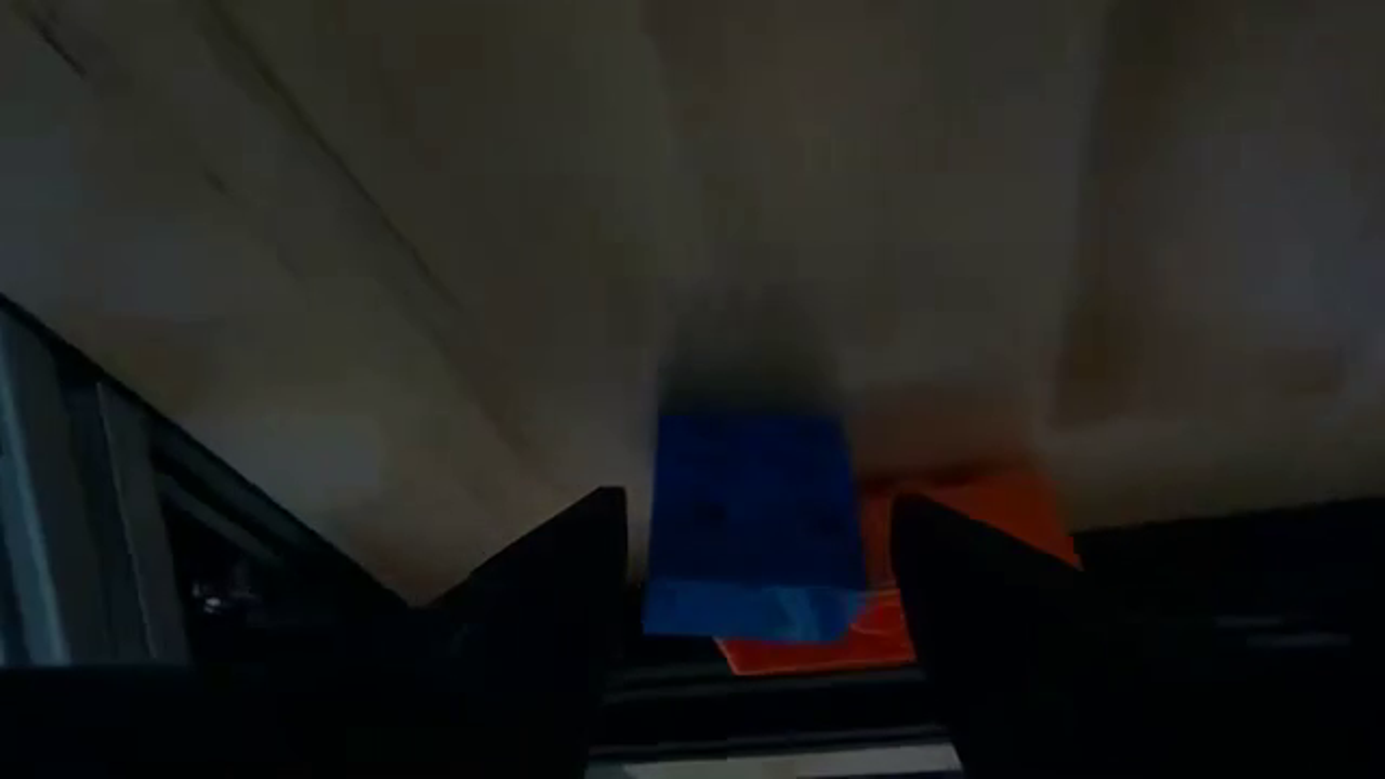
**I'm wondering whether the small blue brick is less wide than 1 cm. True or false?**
false

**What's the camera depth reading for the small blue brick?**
10.3 cm.

